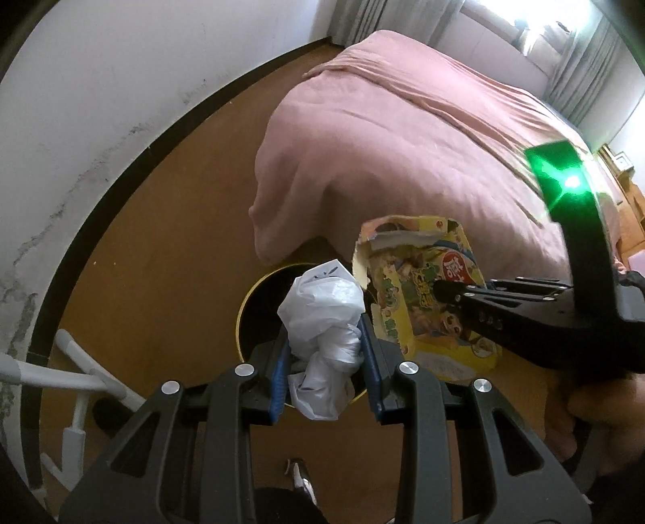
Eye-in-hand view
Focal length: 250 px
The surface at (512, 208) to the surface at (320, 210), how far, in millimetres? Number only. 367
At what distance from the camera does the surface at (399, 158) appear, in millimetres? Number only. 303
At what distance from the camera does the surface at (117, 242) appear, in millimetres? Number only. 575
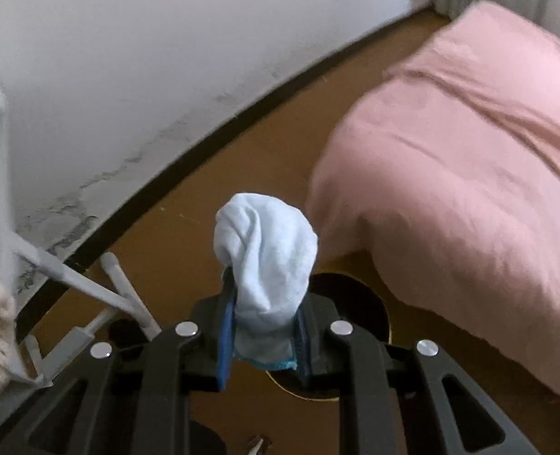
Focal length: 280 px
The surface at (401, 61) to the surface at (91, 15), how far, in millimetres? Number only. 1504
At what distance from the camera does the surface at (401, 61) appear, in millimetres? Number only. 1278
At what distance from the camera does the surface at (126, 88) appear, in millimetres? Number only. 625
